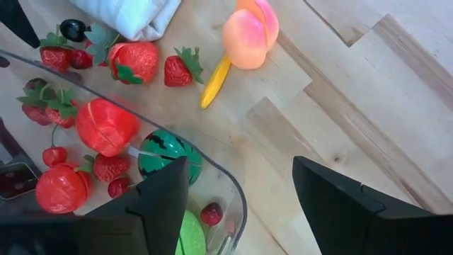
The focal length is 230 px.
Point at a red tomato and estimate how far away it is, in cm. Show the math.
Pixel: (107, 123)
Edges: (78, 112), (129, 141)
Size in pixels = sqrt((129 - 78)^2 + (141 - 112)^2) = 59 px
True size: about 5.4 cm
Depth = focal length * true size / size in pixels = 230 * 5.4 / 59 = 21.1 cm
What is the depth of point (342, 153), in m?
0.225
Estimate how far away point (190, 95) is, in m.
0.250
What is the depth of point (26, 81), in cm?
28.8
